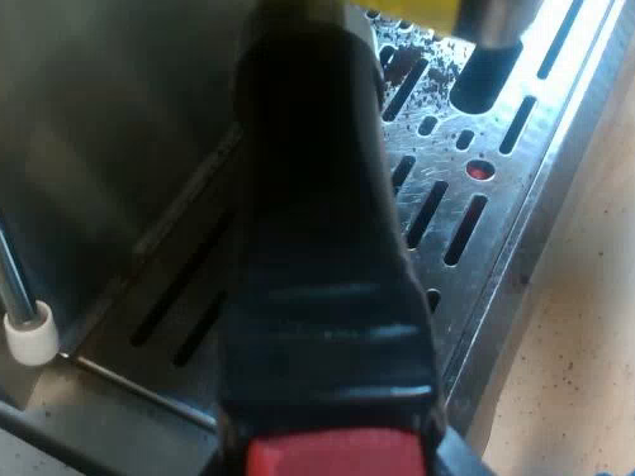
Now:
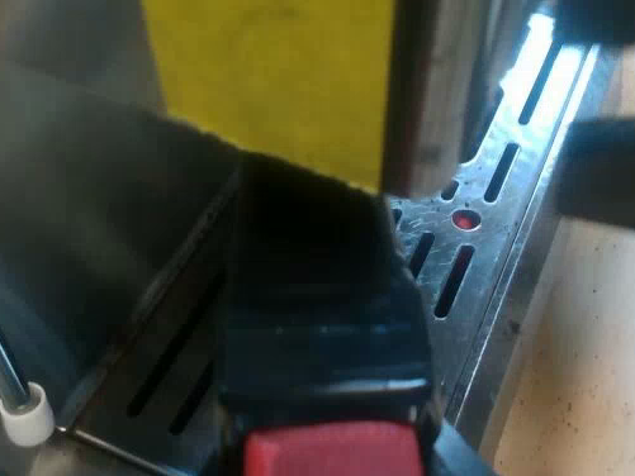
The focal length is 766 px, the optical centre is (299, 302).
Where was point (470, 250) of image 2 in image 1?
[483, 200]
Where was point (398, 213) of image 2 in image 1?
[411, 161]
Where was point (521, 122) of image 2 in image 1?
[539, 76]
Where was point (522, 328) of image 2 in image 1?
[531, 280]
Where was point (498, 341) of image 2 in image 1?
[507, 292]
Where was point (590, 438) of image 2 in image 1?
[589, 397]
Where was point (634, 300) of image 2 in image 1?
out of view
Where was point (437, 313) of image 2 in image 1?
[447, 260]
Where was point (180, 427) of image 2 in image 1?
[184, 359]
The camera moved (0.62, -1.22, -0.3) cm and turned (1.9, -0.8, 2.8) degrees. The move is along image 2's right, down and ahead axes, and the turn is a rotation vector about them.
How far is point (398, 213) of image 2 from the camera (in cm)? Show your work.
Match in image 1: (411, 161)
Lens distortion: small
Corrected for the turn = (411, 161) rotated by (-1.9, 0.8, -2.8) degrees = (415, 181)
Shift in y = 181 − 213 = -32 px
Pixels from centre = 181 − 302 = -121 px
Depth = (focal length × move down − pixels from centre × move ahead) ÷ shift = (766 × (-1.22) − (-121) × (-0.3)) ÷ (-32) = (-934.52 − 36.3) ÷ (-32) = -970.82 ÷ (-32) = 30.3 cm
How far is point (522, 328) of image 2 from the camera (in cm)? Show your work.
Match in image 1: (531, 280)
Lens distortion: small
Corrected for the turn = (531, 280) rotated by (-1.9, 0.8, -2.8) degrees = (542, 294)
Shift in y = 294 − 328 = -34 px
Pixels from centre = 294 − 302 = -8 px
Depth = (focal length × move down − pixels from centre × move ahead) ÷ shift = (766 × (-1.22) − (-8) × (-0.3)) ÷ (-34) = (-934.52 − 2.4) ÷ (-34) = -936.92 ÷ (-34) = 27.6 cm
